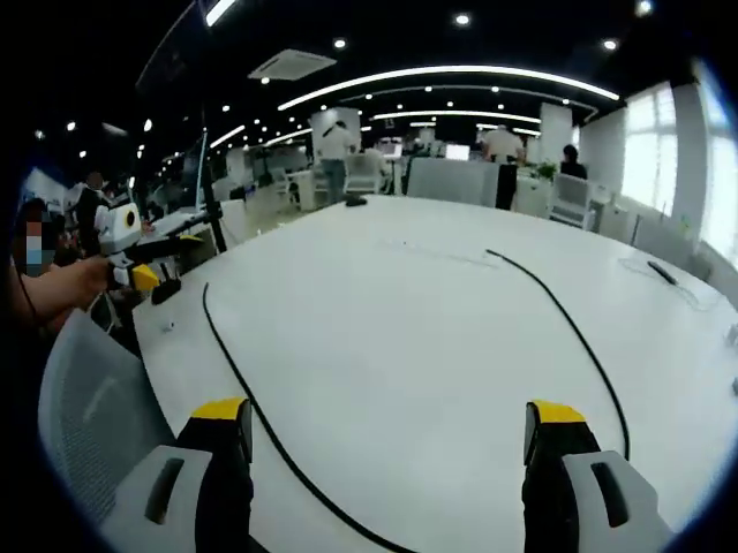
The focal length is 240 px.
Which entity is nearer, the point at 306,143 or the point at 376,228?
the point at 376,228

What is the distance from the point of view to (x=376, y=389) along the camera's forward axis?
0.812 ft

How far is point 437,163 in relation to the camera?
3.641 ft

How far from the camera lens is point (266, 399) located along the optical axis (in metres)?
0.23

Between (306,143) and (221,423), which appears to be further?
(306,143)

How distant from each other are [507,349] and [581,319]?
177 millimetres

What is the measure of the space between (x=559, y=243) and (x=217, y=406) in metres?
0.82

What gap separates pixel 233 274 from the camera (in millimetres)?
521

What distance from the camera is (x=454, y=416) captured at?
0.21m

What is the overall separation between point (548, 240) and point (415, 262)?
18.23 inches

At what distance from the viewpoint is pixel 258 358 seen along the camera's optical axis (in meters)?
0.29

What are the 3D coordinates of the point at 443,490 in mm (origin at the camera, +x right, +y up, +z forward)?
(54, -170, 144)

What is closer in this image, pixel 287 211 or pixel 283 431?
pixel 283 431

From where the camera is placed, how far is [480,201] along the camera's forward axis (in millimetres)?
1050

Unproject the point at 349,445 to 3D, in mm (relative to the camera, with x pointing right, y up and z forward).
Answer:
(-26, -148, 191)

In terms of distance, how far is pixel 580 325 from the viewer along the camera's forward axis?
29.1 centimetres

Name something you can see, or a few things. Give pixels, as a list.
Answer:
- cable (232, 358)

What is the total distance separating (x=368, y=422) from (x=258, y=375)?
15.2 cm
